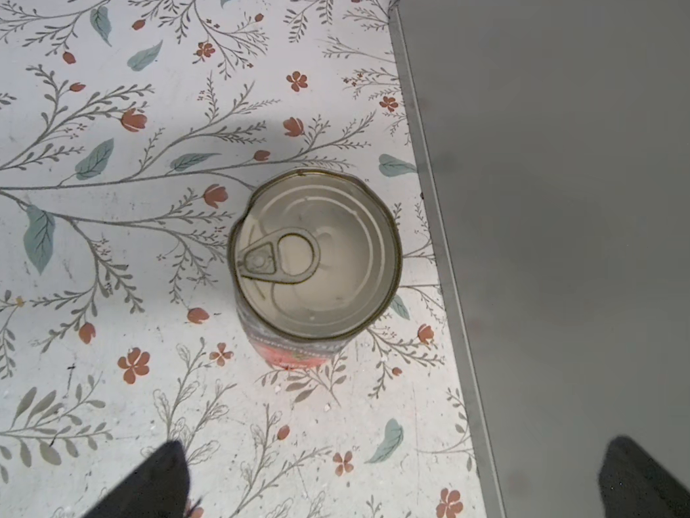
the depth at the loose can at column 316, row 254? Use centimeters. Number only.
19.3
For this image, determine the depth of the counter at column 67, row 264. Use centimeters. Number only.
28.0
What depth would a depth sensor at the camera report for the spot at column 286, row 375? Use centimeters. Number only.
28.1
